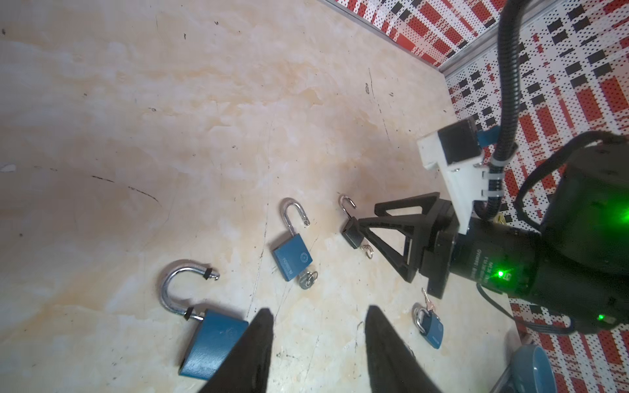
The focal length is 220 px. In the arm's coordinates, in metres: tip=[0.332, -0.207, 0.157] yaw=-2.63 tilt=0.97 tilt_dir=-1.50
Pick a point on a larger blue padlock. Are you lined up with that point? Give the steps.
Larger blue padlock: at (212, 340)
Where the gripper would land if it went straight down: (233, 303)
Gap right in the image ~ -0.017 m
Gap up in the image ~ -0.024 m
Image right, in the arm's axes = (cos(yaw), sin(yaw)) = (cos(-2.63), sin(-2.63)) = (-0.872, -0.490)
Image up, in the arm's axes = (-sin(yaw), cos(yaw)) = (0.490, -0.872)
Move = gap right * image right + gap up * image up = -0.017 * (-0.872, -0.490) + (-0.024) * (0.490, -0.872) = (0.003, 0.029) m
Goal = tip + move = (0.332, -0.207) + (0.003, 0.029) = (0.335, -0.178) m
Distance to move = sqrt(0.003**2 + 0.029**2) = 0.029 m
Lined up (within 0.02 m)? 0.029 >= 0.02, so no
